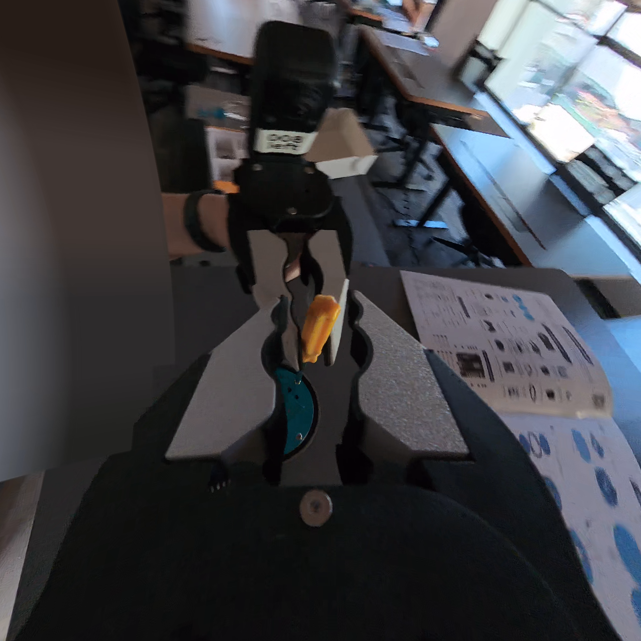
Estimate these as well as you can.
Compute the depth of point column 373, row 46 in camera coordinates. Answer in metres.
2.21
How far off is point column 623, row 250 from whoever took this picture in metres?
2.49
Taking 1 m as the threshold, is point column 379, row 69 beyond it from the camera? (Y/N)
Y
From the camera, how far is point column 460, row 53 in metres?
3.75
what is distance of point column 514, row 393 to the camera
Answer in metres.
0.34
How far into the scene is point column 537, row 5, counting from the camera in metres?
3.12
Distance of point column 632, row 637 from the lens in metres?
0.25
